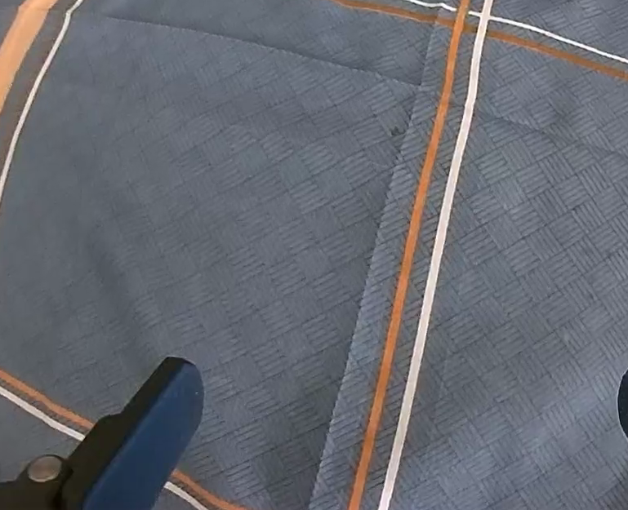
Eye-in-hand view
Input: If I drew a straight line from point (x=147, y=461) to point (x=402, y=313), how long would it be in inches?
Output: 4
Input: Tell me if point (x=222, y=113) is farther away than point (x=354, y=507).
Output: Yes.
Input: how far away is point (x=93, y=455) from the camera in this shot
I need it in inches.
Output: 3
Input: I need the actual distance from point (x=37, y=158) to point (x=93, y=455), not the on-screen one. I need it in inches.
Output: 7
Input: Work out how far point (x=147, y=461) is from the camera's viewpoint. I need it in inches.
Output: 3
